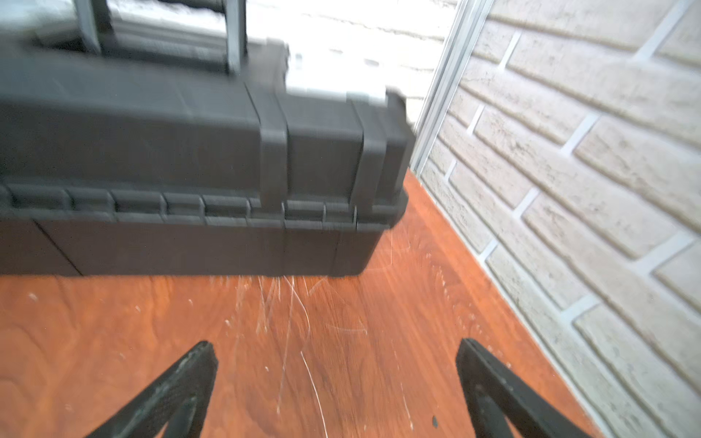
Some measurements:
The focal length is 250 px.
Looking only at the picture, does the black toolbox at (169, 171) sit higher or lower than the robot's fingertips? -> higher
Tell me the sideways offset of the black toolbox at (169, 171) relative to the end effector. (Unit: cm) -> 11.3 cm left
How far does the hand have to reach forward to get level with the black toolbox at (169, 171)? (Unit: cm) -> 9.4 cm
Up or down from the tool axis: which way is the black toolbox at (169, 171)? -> up
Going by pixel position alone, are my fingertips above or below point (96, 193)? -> below
